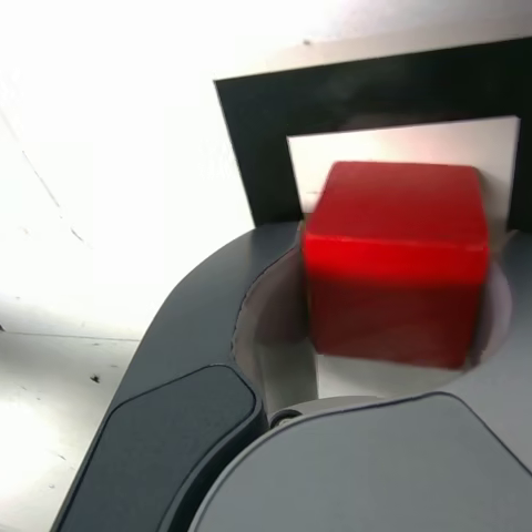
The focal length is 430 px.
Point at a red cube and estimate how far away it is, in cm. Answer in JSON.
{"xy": [396, 233], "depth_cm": 9.4}
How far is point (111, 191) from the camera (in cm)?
15.4
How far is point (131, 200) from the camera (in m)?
0.15
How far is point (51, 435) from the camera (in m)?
0.30
